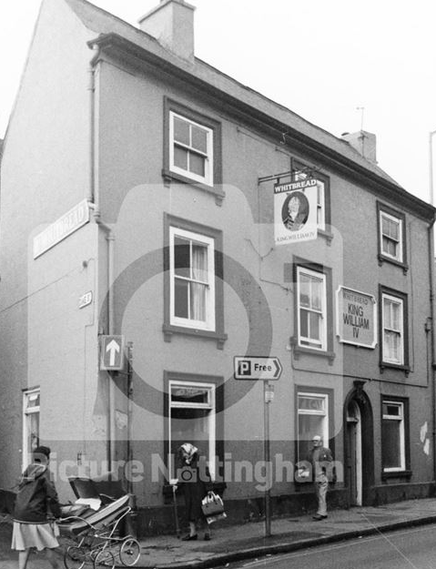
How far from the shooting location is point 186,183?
1617 cm

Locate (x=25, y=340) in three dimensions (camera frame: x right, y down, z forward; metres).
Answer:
(-4.39, 1.28, 17.53)

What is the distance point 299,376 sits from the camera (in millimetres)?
18319

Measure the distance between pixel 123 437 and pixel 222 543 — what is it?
256 cm

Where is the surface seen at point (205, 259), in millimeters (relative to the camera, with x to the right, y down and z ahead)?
(-272, -532, 16500)

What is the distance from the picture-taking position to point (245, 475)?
1639 centimetres

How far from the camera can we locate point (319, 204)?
20140mm

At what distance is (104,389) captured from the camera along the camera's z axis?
13.8 metres

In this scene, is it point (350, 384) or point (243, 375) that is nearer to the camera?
point (243, 375)

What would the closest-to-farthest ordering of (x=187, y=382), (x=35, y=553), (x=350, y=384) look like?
(x=35, y=553)
(x=187, y=382)
(x=350, y=384)

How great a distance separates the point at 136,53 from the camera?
15350mm

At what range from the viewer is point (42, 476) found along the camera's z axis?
10219 millimetres

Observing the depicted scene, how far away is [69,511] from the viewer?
1048 cm

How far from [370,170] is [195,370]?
31.2 feet

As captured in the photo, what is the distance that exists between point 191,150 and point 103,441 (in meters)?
6.50

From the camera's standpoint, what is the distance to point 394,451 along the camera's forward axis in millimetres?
22193

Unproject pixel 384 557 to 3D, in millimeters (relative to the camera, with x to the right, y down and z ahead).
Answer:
(2529, 4140, 11681)

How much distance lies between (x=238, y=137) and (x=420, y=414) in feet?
34.7

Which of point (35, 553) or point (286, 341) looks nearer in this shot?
point (35, 553)

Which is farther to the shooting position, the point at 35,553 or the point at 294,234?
the point at 294,234

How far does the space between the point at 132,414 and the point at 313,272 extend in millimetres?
7082

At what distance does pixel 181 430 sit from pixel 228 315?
2741 mm

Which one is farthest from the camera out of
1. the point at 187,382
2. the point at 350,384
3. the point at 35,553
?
the point at 350,384
